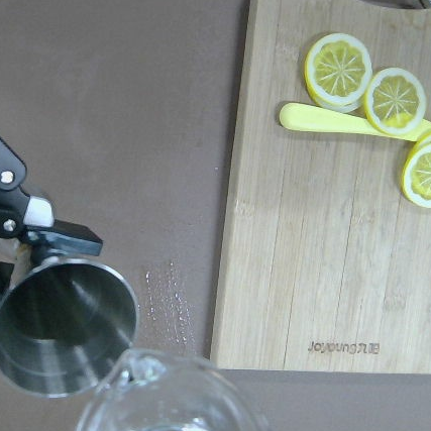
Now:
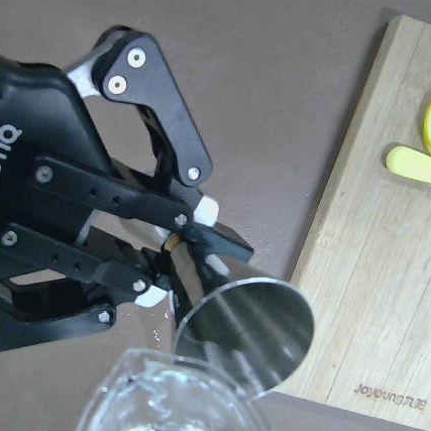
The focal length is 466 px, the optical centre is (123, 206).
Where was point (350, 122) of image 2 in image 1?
[239, 91]
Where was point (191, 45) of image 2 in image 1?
[70, 47]
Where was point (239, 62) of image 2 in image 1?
[121, 54]
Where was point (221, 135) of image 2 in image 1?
[120, 128]
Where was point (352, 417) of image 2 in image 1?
[315, 377]
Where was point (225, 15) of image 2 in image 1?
[97, 13]
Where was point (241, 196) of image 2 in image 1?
[154, 183]
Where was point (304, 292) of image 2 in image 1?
[235, 263]
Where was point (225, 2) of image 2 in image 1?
[94, 0]
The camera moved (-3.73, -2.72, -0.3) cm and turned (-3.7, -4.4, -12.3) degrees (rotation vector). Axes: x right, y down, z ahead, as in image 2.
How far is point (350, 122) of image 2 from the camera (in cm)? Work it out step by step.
In image 1: (239, 91)
Lens distortion: small
Without the rotation = (239, 91) rotated by (3.7, 4.4, 12.3) degrees = (306, 88)
Shift in x = 306 - 350 = -44 px
Pixels from centre = 306 - 123 = 183 px
Depth = (focal length * move right - pixels from centre * move ahead) / shift = (466 * (-3.73) - 183 * (-0.3)) / (-44) = (-1738.18 - (-54.9)) / (-44) = -1683.28 / (-44) = 38.3 cm
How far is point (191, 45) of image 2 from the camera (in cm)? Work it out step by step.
In image 1: (70, 47)
Lens distortion: small
Without the rotation = (70, 47) rotated by (3.7, 4.4, 12.3) degrees = (144, 9)
Shift in x = 144 - 191 = -47 px
Pixels from centre = 144 - 123 = 21 px
Depth = (focal length * move right - pixels from centre * move ahead) / shift = (466 * (-3.73) - 21 * (-0.3)) / (-47) = (-1738.18 - (-6.3)) / (-47) = -1731.88 / (-47) = 36.8 cm
